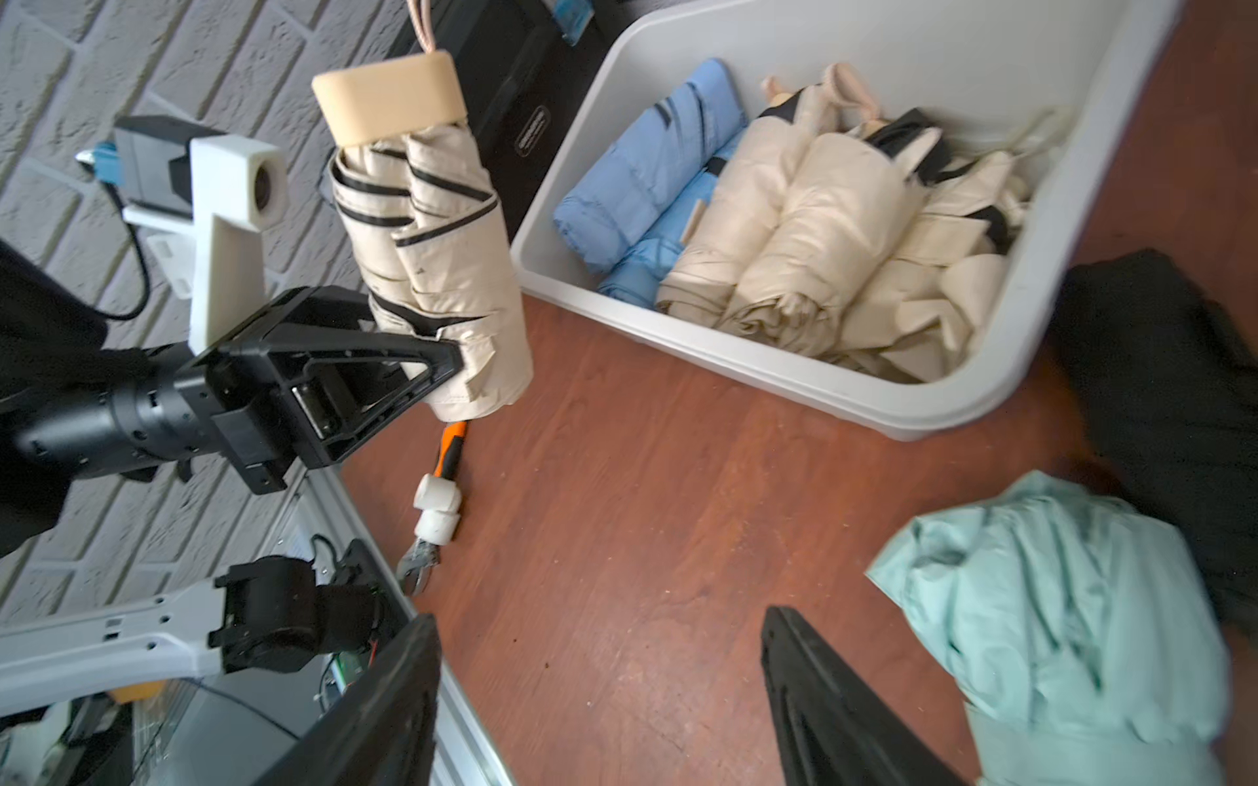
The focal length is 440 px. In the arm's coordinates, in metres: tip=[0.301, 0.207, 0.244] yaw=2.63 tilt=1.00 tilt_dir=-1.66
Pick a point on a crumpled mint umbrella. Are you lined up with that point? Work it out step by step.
Crumpled mint umbrella: pixel (1062, 612)
Going straight down, the gripper lands at: (809, 607)
Offset right in the picture ≈ 0.106 m
Offset up in the picture ≈ 0.003 m
Picture right, in the arm's axes = (cos(yaw), sin(yaw)) = (cos(2.63), sin(2.63)) = (-0.872, 0.490)
Picture up, in the arm's axes = (-sin(yaw), cos(yaw)) = (-0.490, -0.872)
Move = offset right × picture right + offset up × picture up = 0.106 × (-0.872, 0.490) + 0.003 × (-0.490, -0.872) = (-0.094, 0.049) m
Target = tip + move = (0.301, 0.207) + (-0.094, 0.049) = (0.207, 0.256) m
Length of the move = √((-0.094)² + 0.049²) = 0.106 m
Lined up (within 0.02 m)? 0.106 ≥ 0.02, so no
